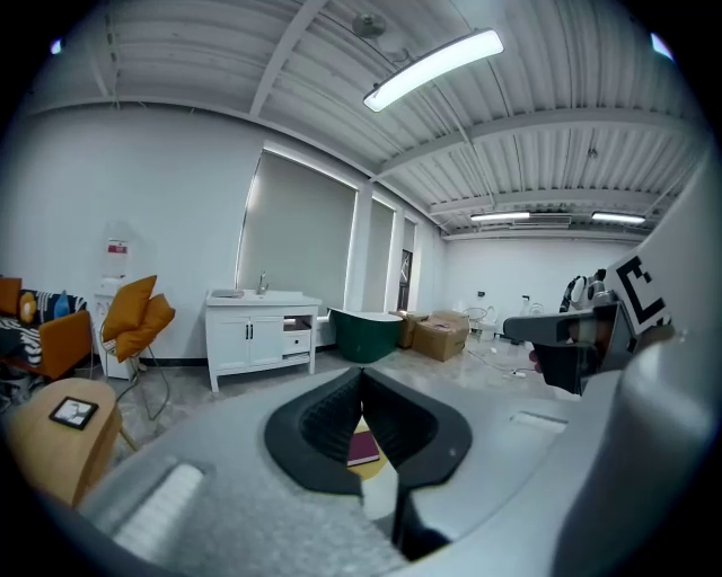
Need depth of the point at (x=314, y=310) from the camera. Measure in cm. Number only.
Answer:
154.3
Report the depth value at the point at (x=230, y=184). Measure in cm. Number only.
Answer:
129.3
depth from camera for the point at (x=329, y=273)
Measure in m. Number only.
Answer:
2.300
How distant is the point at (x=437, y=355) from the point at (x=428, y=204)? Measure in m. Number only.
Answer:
2.911
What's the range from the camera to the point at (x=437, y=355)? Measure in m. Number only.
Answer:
2.148
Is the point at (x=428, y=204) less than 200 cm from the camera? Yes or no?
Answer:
no
